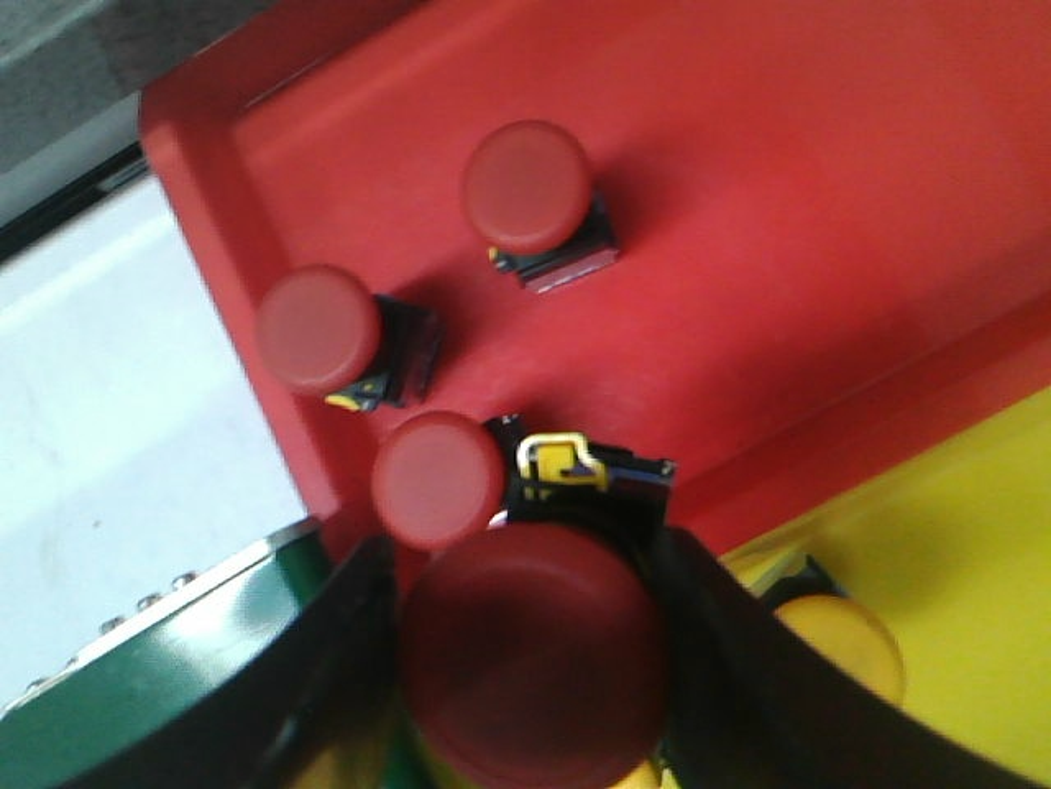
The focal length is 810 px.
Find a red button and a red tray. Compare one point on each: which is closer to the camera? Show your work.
Red button: pixel (527, 179), depth ≈ 23.1 cm
Red tray: pixel (823, 299), depth ≈ 28.6 cm
Compare the depths: 23.1 < 28.6
Closer: red button
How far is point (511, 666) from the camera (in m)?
0.099
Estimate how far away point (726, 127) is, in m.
0.298
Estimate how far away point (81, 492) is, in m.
0.334
